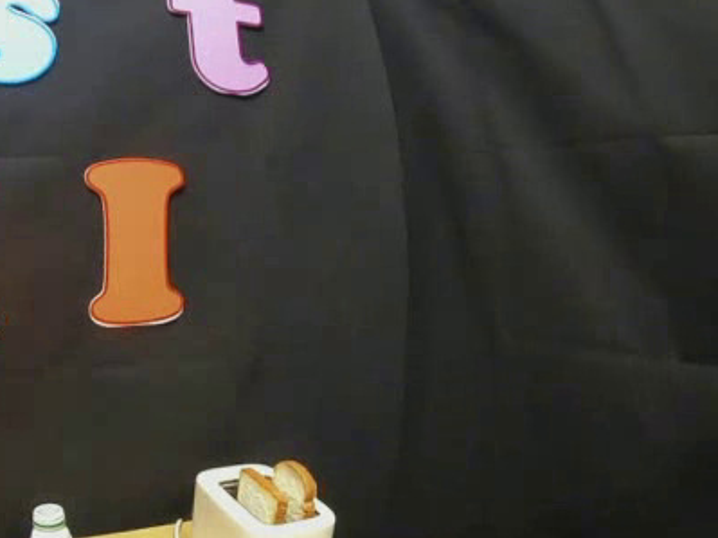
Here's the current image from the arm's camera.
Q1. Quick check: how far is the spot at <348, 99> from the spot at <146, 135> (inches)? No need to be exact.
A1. 18in.

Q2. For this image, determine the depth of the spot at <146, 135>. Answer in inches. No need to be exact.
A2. 35in.

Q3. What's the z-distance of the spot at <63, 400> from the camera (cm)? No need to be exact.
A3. 81cm.

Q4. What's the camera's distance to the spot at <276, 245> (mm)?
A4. 1044mm.

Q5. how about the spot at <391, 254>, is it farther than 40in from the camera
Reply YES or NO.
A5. YES.

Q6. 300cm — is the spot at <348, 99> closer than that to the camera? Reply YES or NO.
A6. YES.

